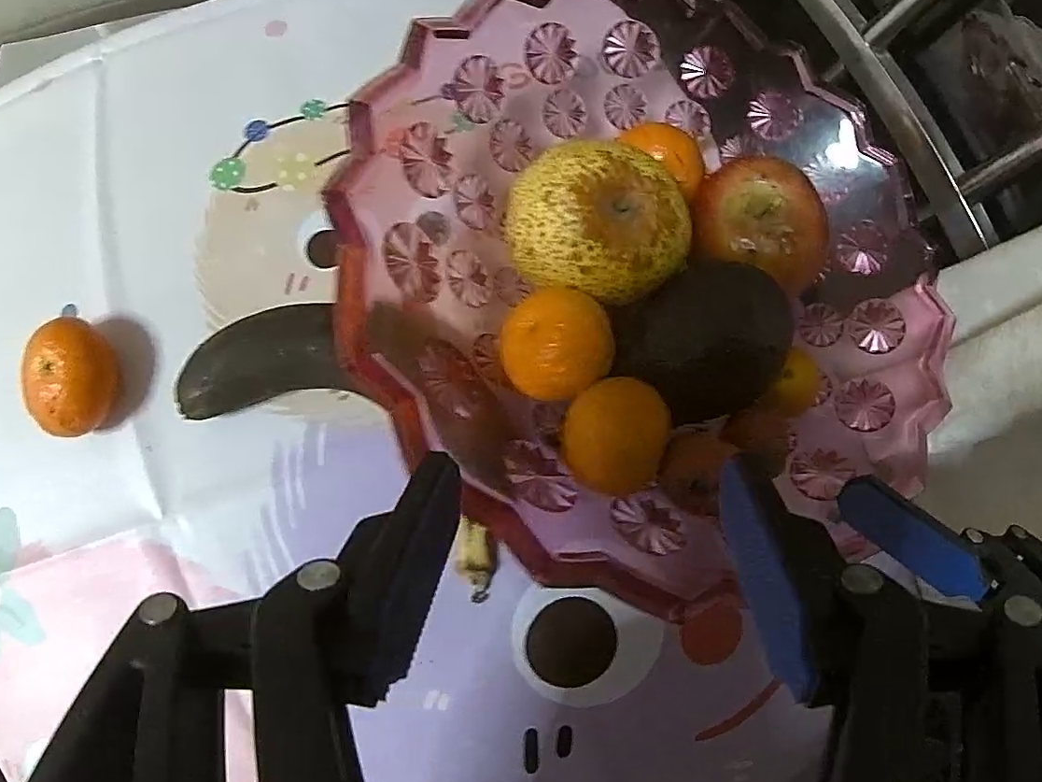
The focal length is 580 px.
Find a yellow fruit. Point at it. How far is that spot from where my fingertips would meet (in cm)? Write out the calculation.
Where the fingertips would meet: pixel (583, 472), depth ≈ 13.1 cm
Yellow fruit: pixel (598, 217), depth ≈ 19.9 cm
Forward = object depth - fingertip depth = 19.9 - 13.1 = 6.8 cm
Right of the fingertips ≈ 0.5 cm
Down from the fingertips ≈ -7.1 cm
Straight-line distance = sqrt(forward^2 + right^2 + down^2) = sqrt(6.8^2 + 0.5^2 + (-7.1)^2) = 9.8 cm
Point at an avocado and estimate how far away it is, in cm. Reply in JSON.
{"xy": [713, 334], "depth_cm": 19.4}
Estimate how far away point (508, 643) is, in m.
0.201
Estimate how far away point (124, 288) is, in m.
0.187
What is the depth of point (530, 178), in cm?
20.5
